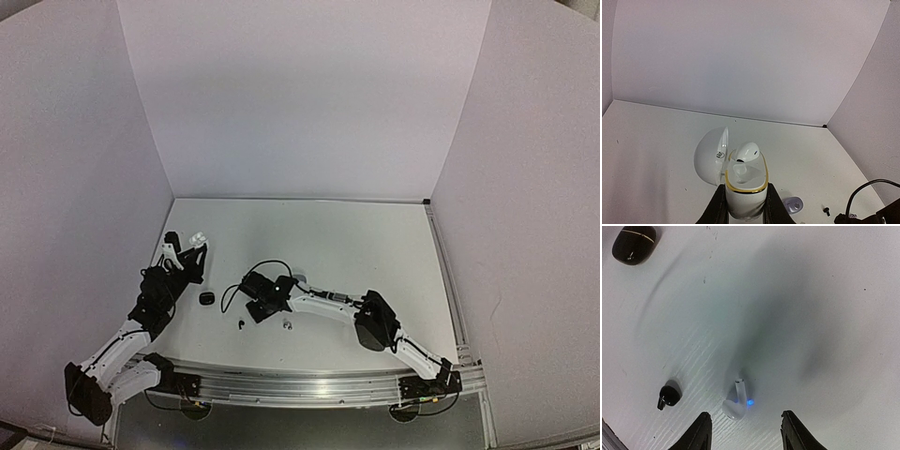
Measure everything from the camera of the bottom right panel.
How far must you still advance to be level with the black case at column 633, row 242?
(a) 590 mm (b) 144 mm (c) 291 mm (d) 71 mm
d
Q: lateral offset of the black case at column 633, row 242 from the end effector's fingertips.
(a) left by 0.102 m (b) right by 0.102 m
a
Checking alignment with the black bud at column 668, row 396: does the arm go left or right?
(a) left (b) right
a
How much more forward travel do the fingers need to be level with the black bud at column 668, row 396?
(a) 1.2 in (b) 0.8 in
b
